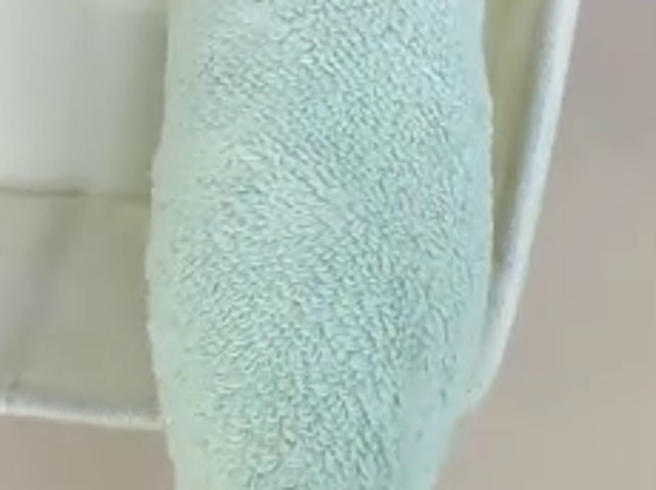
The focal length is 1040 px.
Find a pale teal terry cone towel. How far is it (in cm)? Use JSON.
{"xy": [320, 252], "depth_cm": 13.5}
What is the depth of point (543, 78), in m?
0.241
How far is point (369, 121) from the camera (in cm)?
14.1
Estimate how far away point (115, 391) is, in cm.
29.6
